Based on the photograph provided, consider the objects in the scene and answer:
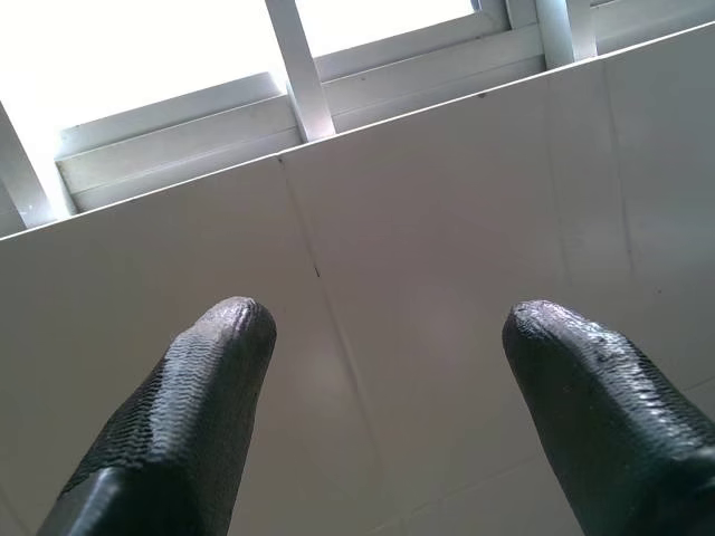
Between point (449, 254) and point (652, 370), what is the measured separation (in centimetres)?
19.5

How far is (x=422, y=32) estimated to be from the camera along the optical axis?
1.041 feet

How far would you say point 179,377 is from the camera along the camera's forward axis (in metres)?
0.067

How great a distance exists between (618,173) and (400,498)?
24.5 centimetres

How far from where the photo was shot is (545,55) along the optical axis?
32.9 cm

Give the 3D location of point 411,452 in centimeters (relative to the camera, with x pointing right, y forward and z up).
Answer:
(3.3, 28.6, -11.8)

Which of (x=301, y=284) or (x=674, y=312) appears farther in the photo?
(x=674, y=312)

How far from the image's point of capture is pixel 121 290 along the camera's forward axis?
22.8 cm

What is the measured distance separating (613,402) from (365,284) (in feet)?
0.631

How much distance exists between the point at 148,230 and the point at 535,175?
212mm

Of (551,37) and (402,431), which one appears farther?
(551,37)

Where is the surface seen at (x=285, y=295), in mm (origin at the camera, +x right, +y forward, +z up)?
(-40, 245, -16)

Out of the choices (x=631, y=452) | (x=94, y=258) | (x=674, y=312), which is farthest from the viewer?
(x=674, y=312)

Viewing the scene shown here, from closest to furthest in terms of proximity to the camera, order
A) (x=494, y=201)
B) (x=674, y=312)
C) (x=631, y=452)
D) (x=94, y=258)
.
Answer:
(x=631, y=452) < (x=94, y=258) < (x=494, y=201) < (x=674, y=312)

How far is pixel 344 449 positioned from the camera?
10.84 inches

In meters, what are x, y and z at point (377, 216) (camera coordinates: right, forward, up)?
(0.009, 0.246, 0.027)

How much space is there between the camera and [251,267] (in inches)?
9.38

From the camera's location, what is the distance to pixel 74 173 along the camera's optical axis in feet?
0.939

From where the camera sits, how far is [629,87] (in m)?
0.261

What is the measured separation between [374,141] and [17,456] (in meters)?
0.251

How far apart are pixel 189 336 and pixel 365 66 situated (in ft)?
0.923

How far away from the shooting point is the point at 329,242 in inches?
9.59

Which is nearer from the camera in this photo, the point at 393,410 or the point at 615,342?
the point at 615,342
